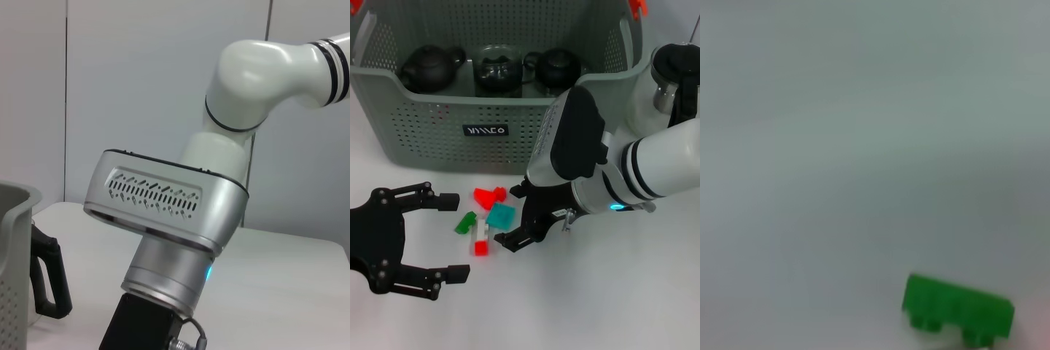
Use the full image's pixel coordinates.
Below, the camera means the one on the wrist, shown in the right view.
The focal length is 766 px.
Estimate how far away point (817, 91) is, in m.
0.29
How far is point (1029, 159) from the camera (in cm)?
27.5
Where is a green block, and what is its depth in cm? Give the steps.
Pixel: (958, 308)
Edges: (903, 298), (1011, 329)
Span in pixels = √((1011 − 903)² + (329 − 298)²) = 112 px
Real span ≈ 3.2 cm
Depth = focal length × real span ÷ span in pixels = 766 × 3.2 ÷ 112 = 21.9 cm
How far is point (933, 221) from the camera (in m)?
0.26
